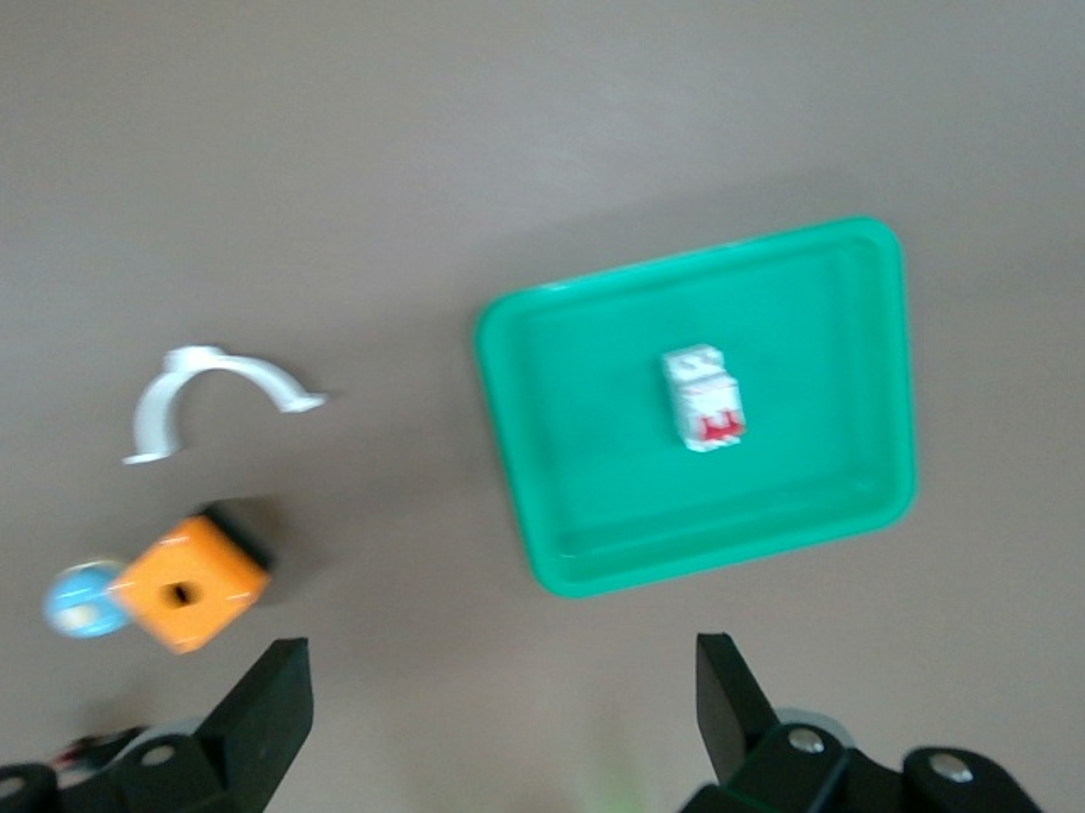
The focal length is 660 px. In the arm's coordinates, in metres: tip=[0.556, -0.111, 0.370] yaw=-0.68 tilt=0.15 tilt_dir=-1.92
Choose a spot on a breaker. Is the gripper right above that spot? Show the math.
Breaker: at (704, 398)
Going straight down, the gripper lands at: (504, 368)
Gap right in the image: about 0.146 m
Gap up in the image: about -0.018 m
Image right, in the arm's axes = (cos(yaw), sin(yaw)) = (cos(-0.68), sin(-0.68)) = (0.778, -0.629)
Image up, in the arm's axes = (-sin(yaw), cos(yaw)) = (0.629, 0.778)
Move = gap right * image right + gap up * image up = 0.146 * (0.778, -0.629) + (-0.018) * (0.629, 0.778) = (0.102, -0.106) m
Goal = tip + move = (0.556, -0.111) + (0.102, -0.106) = (0.658, -0.217) m
Length of the move = sqrt(0.102^2 + (-0.106)^2) = 0.147 m
Lined up (within 0.02 m)? 0.147 >= 0.02, so no
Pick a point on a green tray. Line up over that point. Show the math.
Green tray: at (509, 356)
Going straight down, the gripper lands at: (504, 368)
Gap right in the image: about 0.004 m
Gap up in the image: about 0.007 m
Image right, in the arm's axes = (cos(yaw), sin(yaw)) = (cos(-0.68), sin(-0.68)) = (0.778, -0.629)
Image up, in the arm's axes = (-sin(yaw), cos(yaw)) = (0.629, 0.778)
Move = gap right * image right + gap up * image up = 0.004 * (0.778, -0.629) + 0.007 * (0.629, 0.778) = (0.008, 0.003) m
Goal = tip + move = (0.556, -0.111) + (0.008, 0.003) = (0.564, -0.108) m
Length of the move = sqrt(0.008^2 + 0.003^2) = 0.009 m
Already lined up (within 0.02 m)? 0.009 < 0.02, so yes
